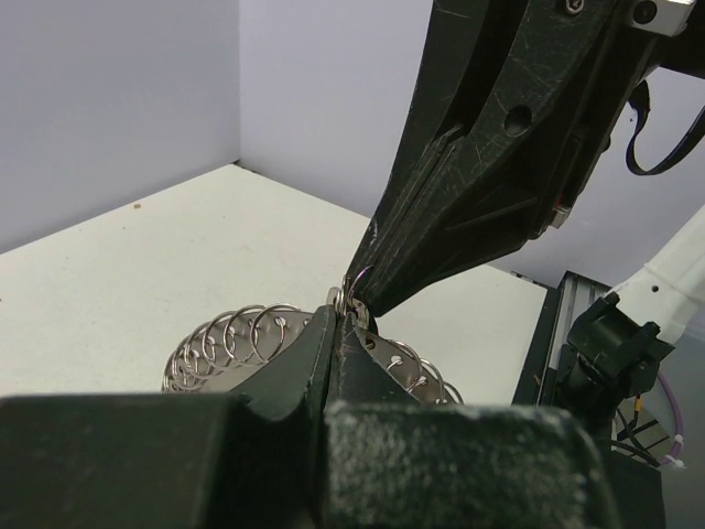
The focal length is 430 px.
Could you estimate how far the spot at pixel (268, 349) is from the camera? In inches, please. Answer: 7 inches
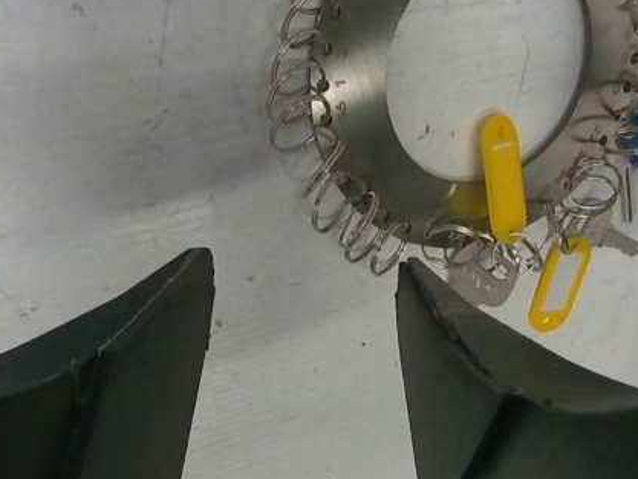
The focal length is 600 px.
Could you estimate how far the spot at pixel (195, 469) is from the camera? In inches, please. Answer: 9 inches
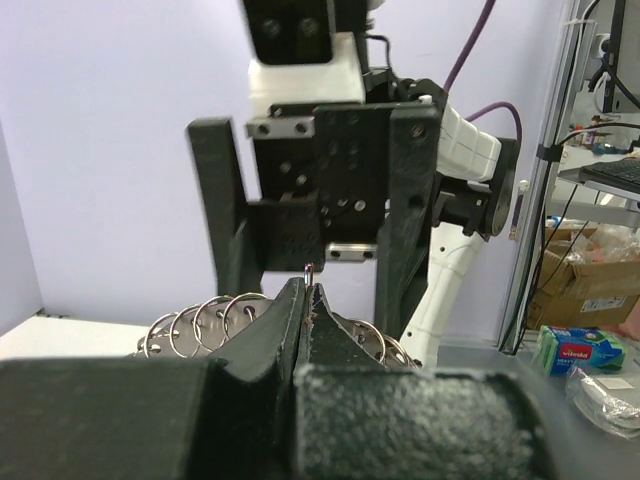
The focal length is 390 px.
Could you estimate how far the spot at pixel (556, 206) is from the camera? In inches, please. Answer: 28 inches
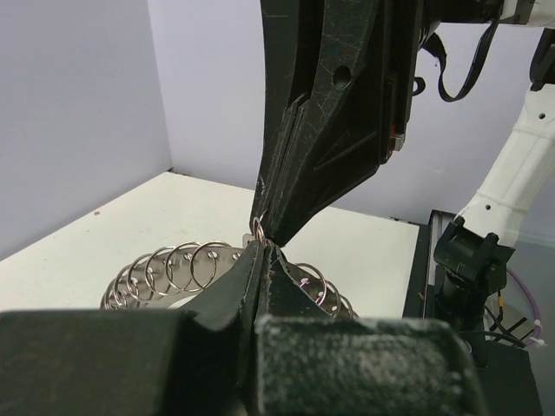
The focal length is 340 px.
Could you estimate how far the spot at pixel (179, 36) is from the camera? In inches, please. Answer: 33 inches
